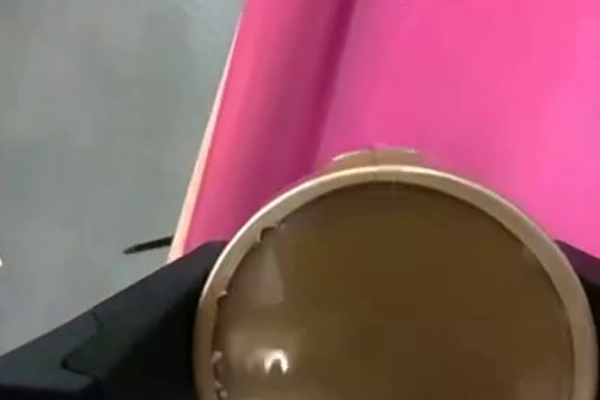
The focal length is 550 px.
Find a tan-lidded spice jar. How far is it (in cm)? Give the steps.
Position in the image: (394, 322)
Endpoints: (196, 313), (590, 313)
Size in pixels = 590 − 196 = 394 px
Real size ≈ 5.8 cm
Distance from the camera = focal length × real size ÷ size in pixels = 550 × 5.8 ÷ 394 = 8.1 cm
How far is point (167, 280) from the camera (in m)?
0.084
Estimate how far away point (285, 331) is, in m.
0.085
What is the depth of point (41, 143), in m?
1.364
